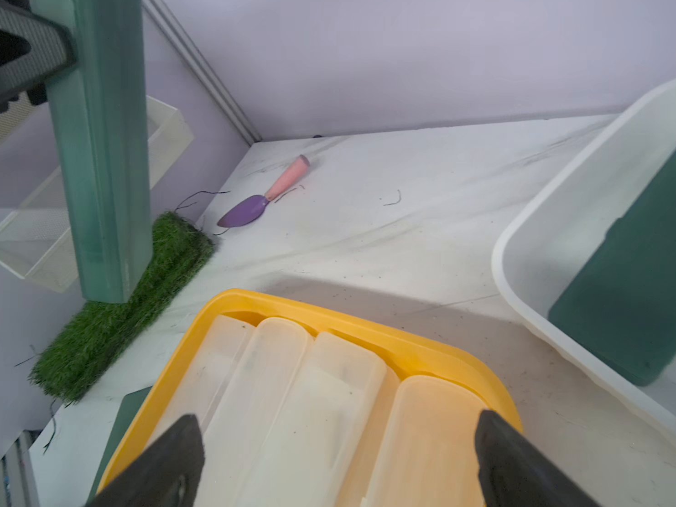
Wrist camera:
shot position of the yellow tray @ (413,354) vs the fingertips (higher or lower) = higher
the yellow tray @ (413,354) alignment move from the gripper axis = right by 2.4 inches, down by 3.4 inches
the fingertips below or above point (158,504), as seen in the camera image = above
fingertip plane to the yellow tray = 4.8 inches
